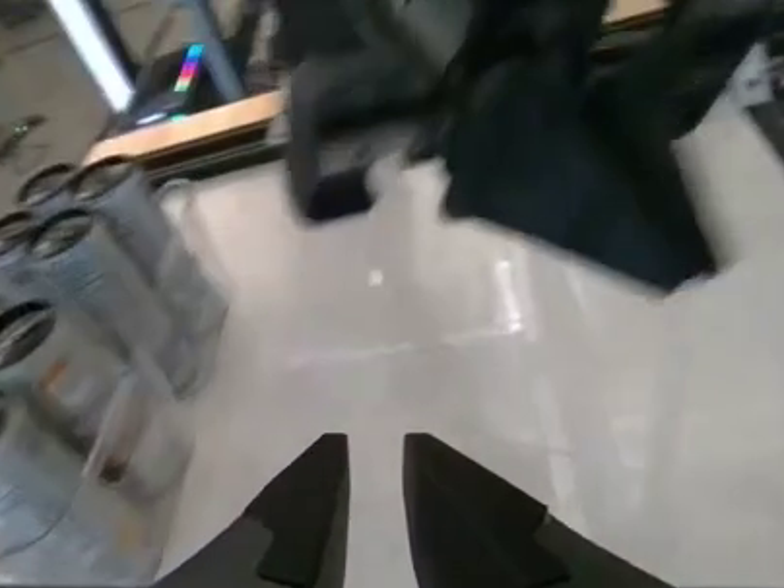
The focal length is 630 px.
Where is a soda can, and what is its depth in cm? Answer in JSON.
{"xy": [43, 195], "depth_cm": 48.0}
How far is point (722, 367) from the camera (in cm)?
38.2
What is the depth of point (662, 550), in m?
0.33
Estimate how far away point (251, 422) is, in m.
0.48
